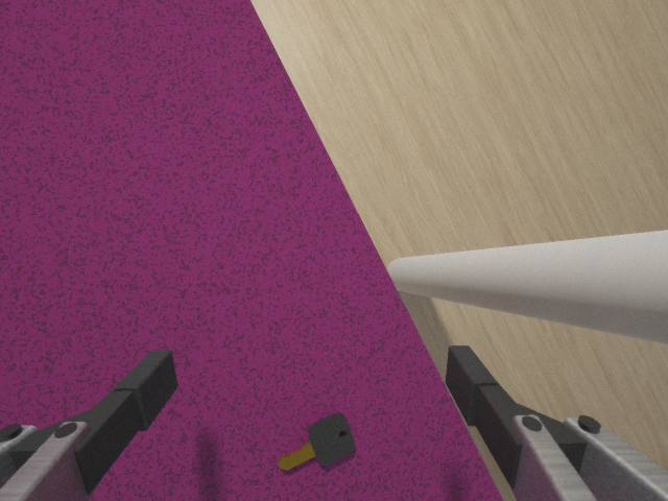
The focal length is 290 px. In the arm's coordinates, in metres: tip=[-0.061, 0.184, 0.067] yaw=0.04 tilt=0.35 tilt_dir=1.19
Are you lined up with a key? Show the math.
Key: at (323, 443)
Where the gripper would land: (306, 344)
Offset right in the picture ≈ 0.008 m
Offset up in the picture ≈ -0.048 m
Picture right, in the arm's axes = (cos(yaw), sin(yaw)) = (cos(0.04), sin(0.04)) = (0.999, 0.040)
Picture up, in the arm's axes = (-sin(yaw), cos(yaw)) = (-0.040, 0.999)
Move = offset right * picture right + offset up * picture up = 0.008 * (0.999, 0.040) + (-0.048) * (-0.040, 0.999) = (0.010, -0.048) m
Target = tip + move = (-0.061, 0.184) + (0.010, -0.048) = (-0.051, 0.136) m
Distance to move = sqrt(0.010^2 + (-0.048)^2) = 0.049 m
Lined up (within 0.02 m)? 0.049 >= 0.02, so no
